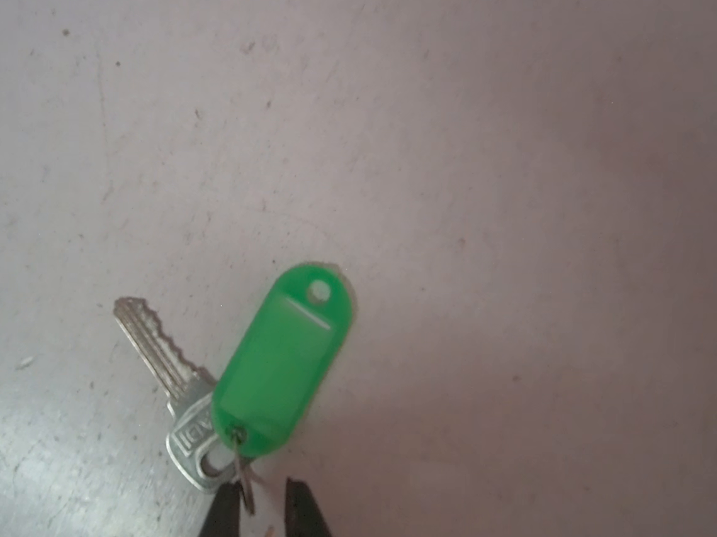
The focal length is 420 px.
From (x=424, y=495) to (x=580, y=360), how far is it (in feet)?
0.170

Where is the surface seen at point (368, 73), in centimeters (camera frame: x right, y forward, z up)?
(0.1, 12.2, 5.1)

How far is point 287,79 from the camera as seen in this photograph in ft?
0.389

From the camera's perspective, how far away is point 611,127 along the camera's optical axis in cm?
13.2

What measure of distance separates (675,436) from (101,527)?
150 mm

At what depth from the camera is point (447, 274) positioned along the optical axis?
4.80 inches

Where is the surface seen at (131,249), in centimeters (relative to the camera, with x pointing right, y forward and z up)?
(-6.4, 10.8, 0.5)

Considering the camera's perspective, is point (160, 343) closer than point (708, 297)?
Yes

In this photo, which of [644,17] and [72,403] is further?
[644,17]

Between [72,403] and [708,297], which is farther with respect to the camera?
[708,297]

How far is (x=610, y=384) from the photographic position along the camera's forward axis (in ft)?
0.415

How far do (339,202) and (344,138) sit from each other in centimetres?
1.7

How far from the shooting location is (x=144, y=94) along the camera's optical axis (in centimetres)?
11.1

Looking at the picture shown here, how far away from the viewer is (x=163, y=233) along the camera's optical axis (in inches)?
4.32

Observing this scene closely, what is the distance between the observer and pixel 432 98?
0.410 ft

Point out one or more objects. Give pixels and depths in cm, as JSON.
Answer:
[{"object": "green tag", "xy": [281, 368], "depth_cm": 10.5}, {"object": "silver key", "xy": [162, 353], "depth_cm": 10.7}]

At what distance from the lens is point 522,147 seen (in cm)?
12.8
